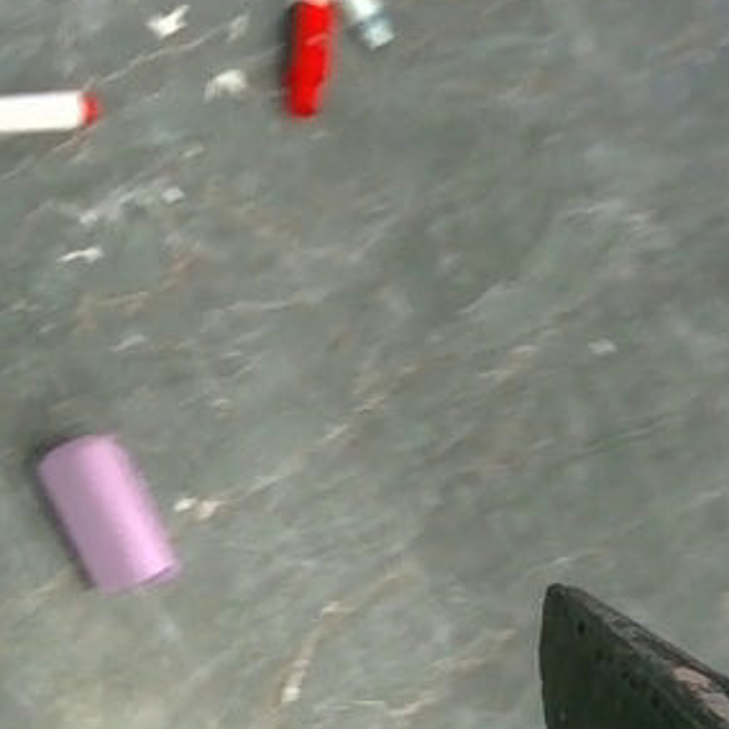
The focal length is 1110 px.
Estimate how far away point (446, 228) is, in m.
0.363
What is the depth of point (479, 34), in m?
0.375
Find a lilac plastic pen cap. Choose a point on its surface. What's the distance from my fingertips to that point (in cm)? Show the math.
Where the fingertips would meet: at (243, 617), depth ≈ 14.9 cm
Lilac plastic pen cap: at (93, 482), depth ≈ 28.4 cm
Ahead = object depth - fingertip depth = 28.4 - 14.9 = 13.5 cm
Right of the fingertips ≈ -4.0 cm
Down from the fingertips ≈ -1.8 cm
Straight-line distance = sqrt(ahead^2 + right^2 + down^2) = sqrt(13.5^2 + (-4.0)^2 + (-1.8)^2) = 14.2 cm
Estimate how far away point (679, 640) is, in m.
0.395
